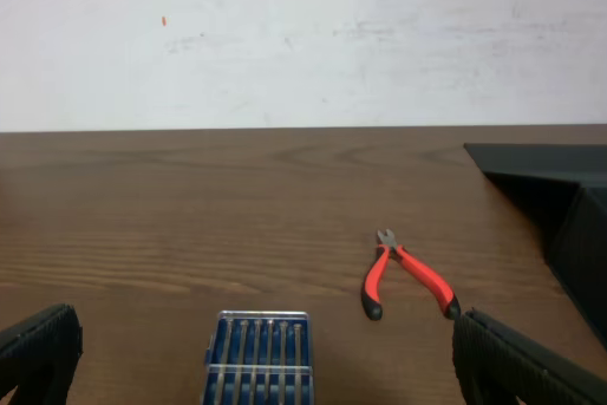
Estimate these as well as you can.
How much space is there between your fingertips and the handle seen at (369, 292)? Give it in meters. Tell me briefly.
approx 0.228 m
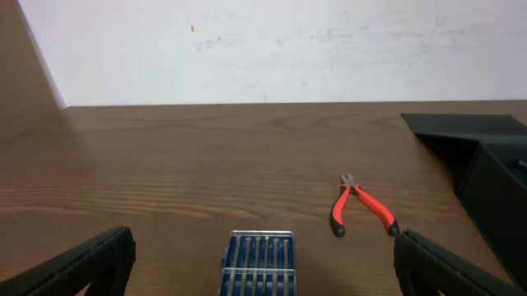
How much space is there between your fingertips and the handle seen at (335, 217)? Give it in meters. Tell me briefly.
approx 0.227 m
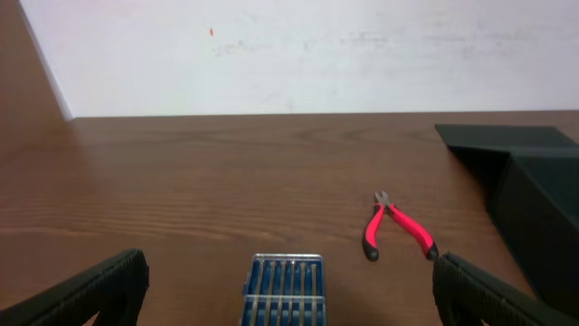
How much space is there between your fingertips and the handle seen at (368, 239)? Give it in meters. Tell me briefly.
approx 0.228 m
